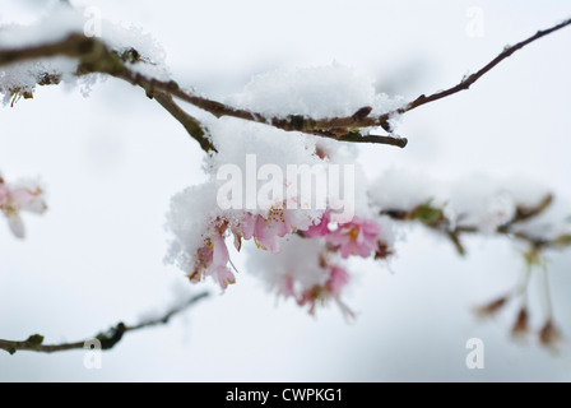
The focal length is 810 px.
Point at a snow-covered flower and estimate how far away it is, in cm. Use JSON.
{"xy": [213, 263], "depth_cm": 46.9}
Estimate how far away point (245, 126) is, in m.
0.447
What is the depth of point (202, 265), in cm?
47.9
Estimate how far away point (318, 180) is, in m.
0.450
